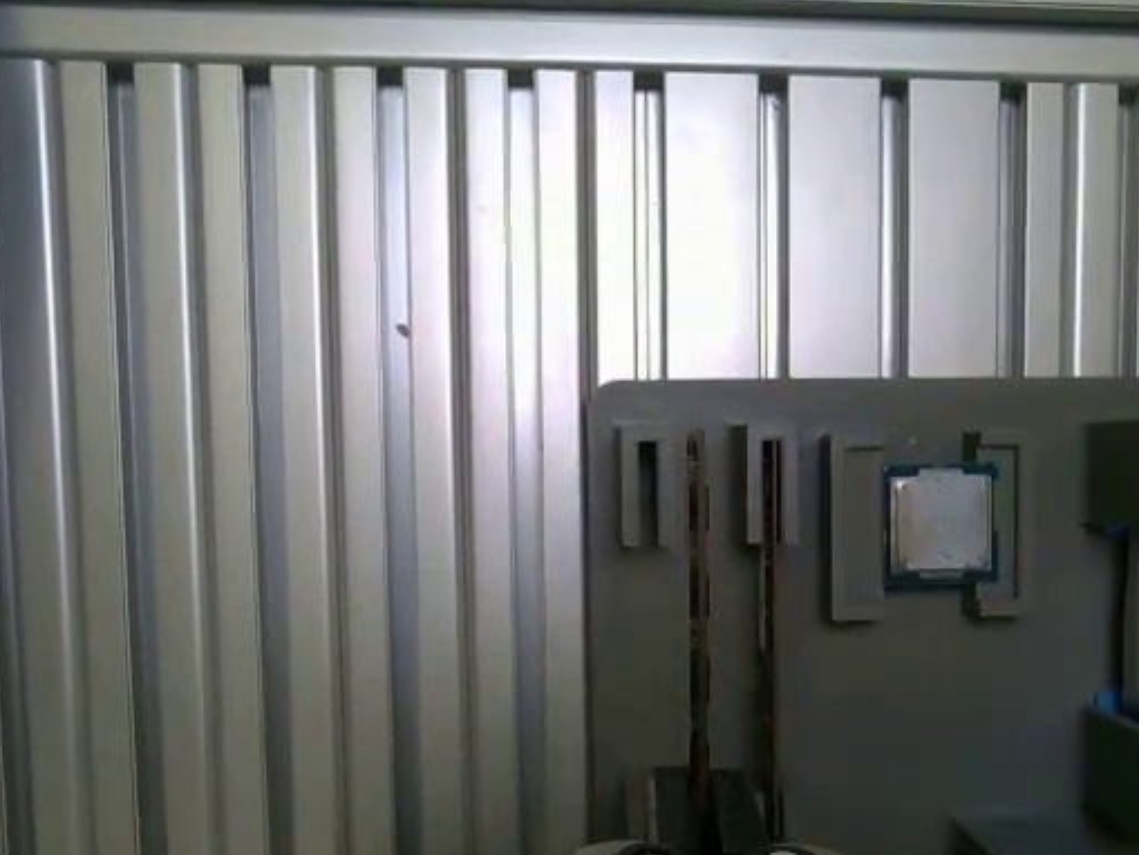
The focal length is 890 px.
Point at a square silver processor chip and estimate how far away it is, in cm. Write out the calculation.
Position in the image: (938, 524)
Edge pixels: (940, 468), (940, 578)
Size in the image = 578 − 468 = 110 px
Physical size ≈ 3.3 cm
Depth = focal length × physical size / size in the image = 890 × 3.3 / 110 = 26.7 cm
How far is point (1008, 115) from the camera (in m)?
0.284
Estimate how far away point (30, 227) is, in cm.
26.3
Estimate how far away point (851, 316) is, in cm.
28.1
